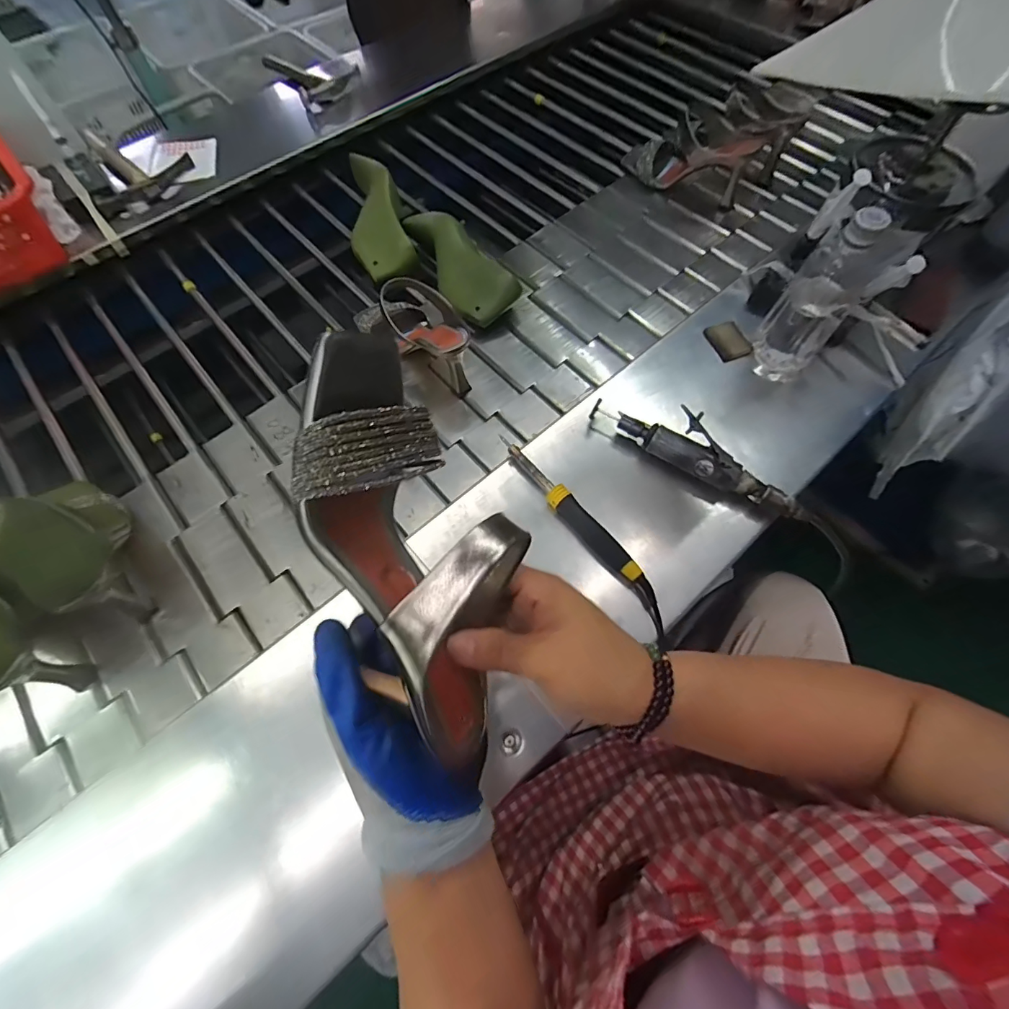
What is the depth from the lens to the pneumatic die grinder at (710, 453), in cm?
50.0
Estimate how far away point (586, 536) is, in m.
0.466
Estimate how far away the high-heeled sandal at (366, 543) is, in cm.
23.7
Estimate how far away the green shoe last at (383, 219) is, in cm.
72.1
